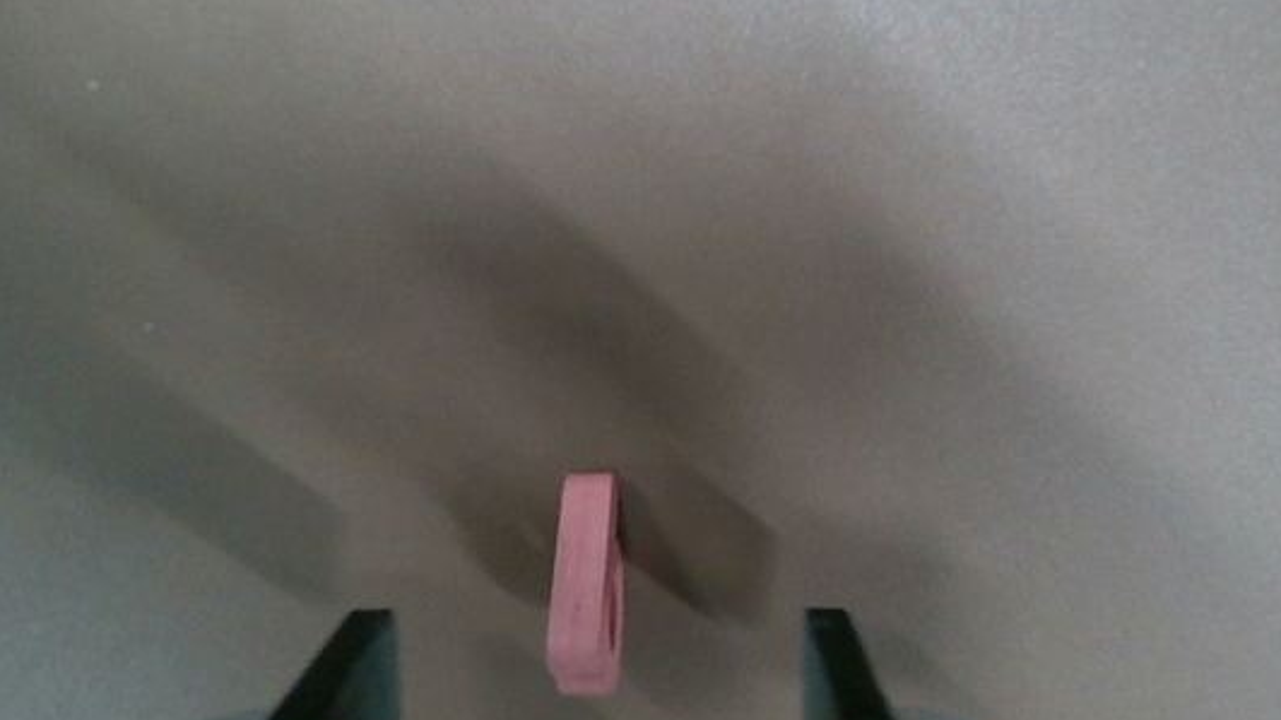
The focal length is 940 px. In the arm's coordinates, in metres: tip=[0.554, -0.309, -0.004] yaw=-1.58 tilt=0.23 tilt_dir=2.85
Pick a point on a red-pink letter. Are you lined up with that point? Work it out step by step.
Red-pink letter: at (588, 586)
Spot straight below the gripper: (598, 647)
Error right in the picture ≈ 0.001 m
Error up in the picture ≈ 0.023 m
Picture right, in the arm's axes = (cos(yaw), sin(yaw)) = (cos(-1.58), sin(-1.58)) = (-0.009, -1.000)
Picture up, in the arm's axes = (-sin(yaw), cos(yaw)) = (1.000, -0.009)
Move = error right · picture right + error up · picture up = 0.001 · (-0.009, -1.000) + 0.023 · (1.000, -0.009) = (0.023, -0.001) m
Target = tip + move = (0.554, -0.309) + (0.023, -0.001) = (0.577, -0.310) m
Length of the move = √(0.023² + (-0.001)²) = 0.023 m
Lined up (within 0.02 m)? 0.023 ≥ 0.02, so no
